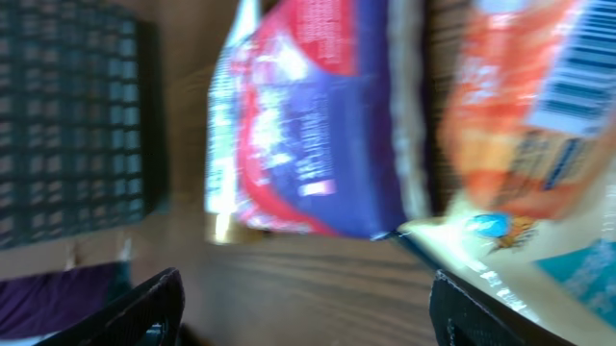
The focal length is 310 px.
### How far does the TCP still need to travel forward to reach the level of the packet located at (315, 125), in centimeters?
That'd be 6.9 cm.

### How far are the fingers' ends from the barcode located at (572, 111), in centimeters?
8.2 cm away.

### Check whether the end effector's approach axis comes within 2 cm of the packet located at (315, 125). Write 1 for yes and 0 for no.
0

